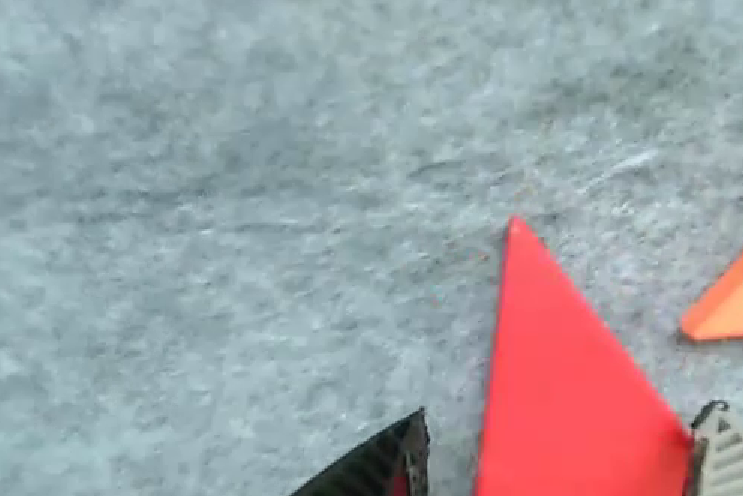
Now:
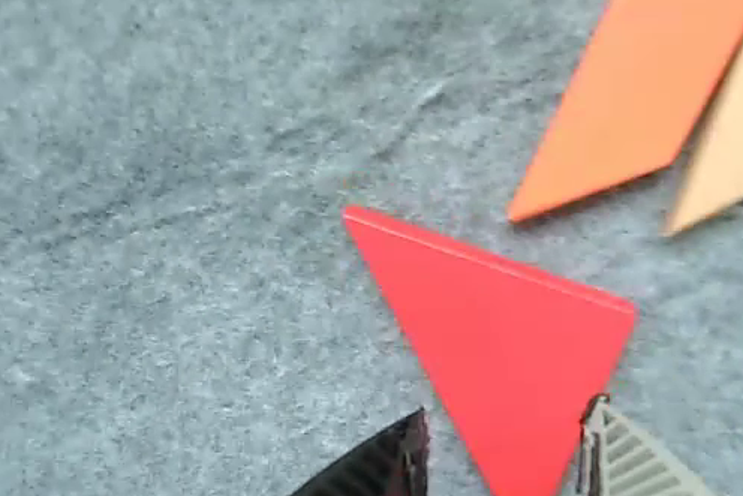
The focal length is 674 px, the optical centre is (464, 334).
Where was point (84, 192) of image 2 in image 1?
[150, 167]
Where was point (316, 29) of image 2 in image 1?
[515, 47]
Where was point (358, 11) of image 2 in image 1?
[575, 40]
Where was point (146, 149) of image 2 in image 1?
[250, 135]
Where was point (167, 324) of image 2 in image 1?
[217, 345]
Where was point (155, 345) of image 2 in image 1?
[194, 365]
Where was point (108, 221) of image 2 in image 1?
[173, 209]
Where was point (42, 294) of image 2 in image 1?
[59, 274]
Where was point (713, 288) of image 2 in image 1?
out of view
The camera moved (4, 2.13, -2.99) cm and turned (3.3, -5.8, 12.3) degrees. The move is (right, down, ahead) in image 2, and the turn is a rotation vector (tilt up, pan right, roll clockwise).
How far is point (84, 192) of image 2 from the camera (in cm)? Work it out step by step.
Same point in image 1: (150, 167)
Lens distortion: small
Without the rotation = (150, 167) rotated by (-3.3, 5.8, -12.3) degrees = (209, 273)
Disparity in x = 209 − 84 = 125 px
Pixels from centre = 209 − 464 = -255 px
Depth = (focal length × move right − pixels from centre × move ahead) / disparity = (674 × 4 − (-255) × (-2.99)) / 125 = (2696 − 762.45) / 125 = 1933.55 / 125 = 15.5 cm
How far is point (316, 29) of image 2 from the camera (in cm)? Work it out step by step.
Same point in image 1: (515, 47)
Lens distortion: small
Without the rotation = (515, 47) rotated by (-3.3, 5.8, -12.3) degrees = (524, 78)
Disparity in x = 524 − 316 = 208 px
Pixels from centre = 524 − 464 = 60 px
Depth = (focal length × move right − pixels from centre × move ahead) / disparity = (674 × 4 − 60 × (-2.99)) / 208 = (2696 − (-179.4)) / 208 = 2875.4 / 208 = 13.8 cm
